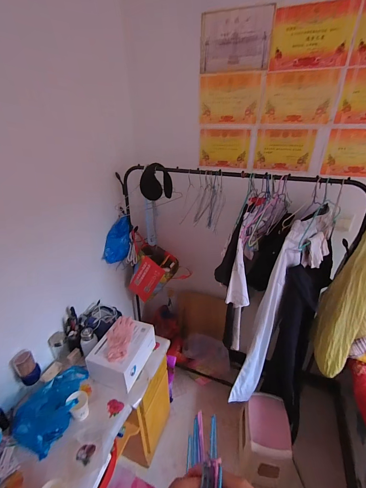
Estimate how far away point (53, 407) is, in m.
0.820
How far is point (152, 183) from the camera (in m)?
1.136
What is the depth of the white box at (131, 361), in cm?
103.8
